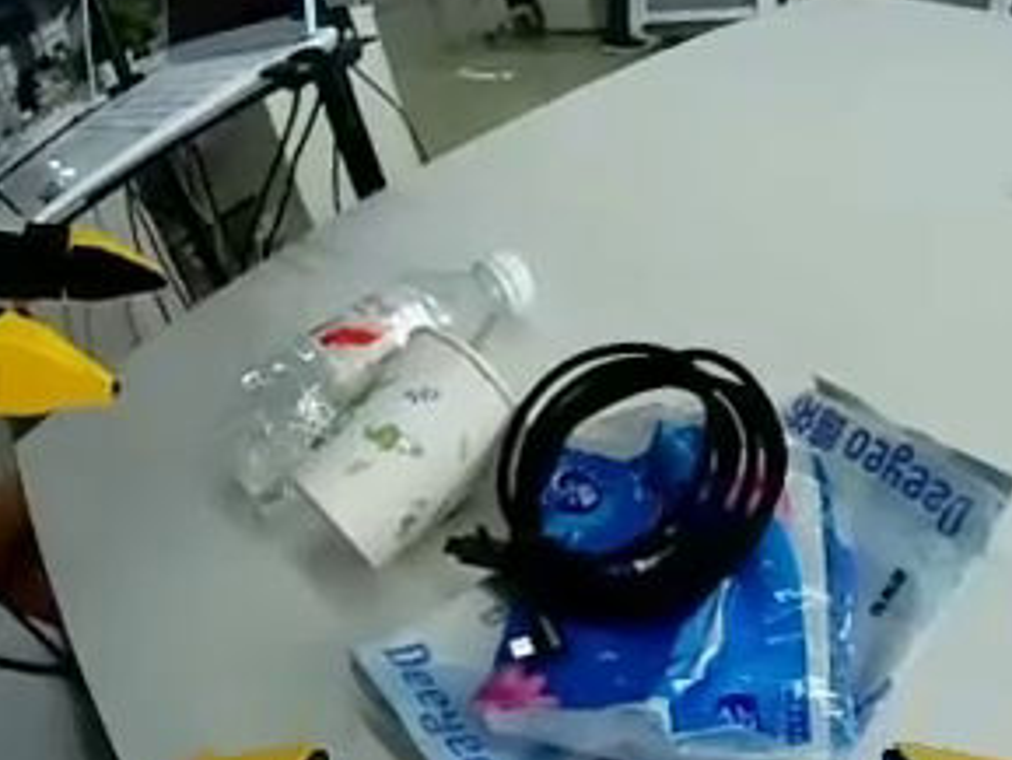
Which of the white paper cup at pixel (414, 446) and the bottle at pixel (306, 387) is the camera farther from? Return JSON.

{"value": "bottle"}

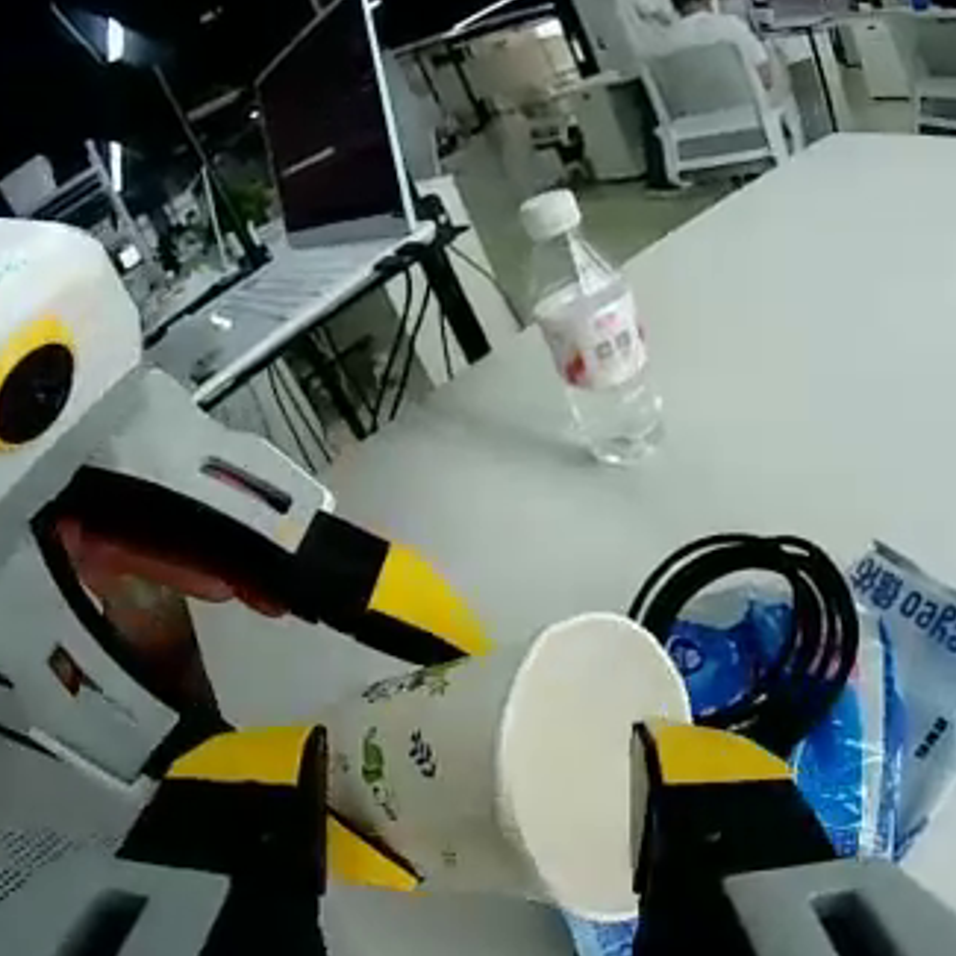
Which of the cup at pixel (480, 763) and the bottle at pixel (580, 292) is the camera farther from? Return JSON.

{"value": "bottle"}

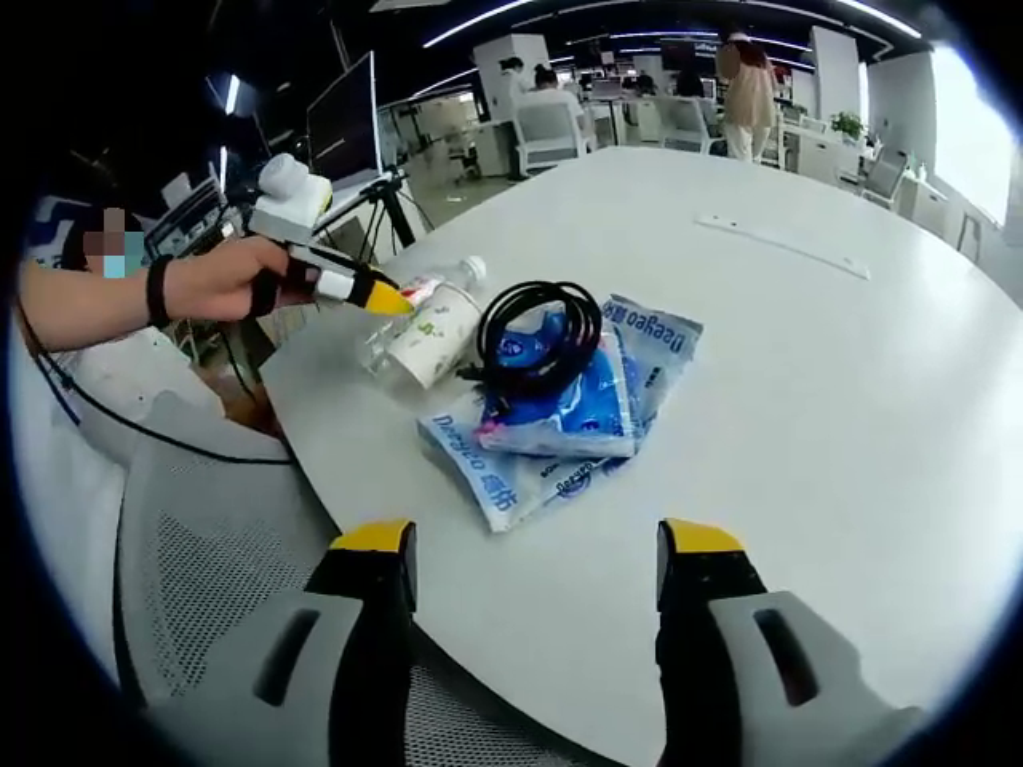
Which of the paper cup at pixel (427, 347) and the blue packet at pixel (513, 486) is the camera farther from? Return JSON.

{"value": "paper cup"}

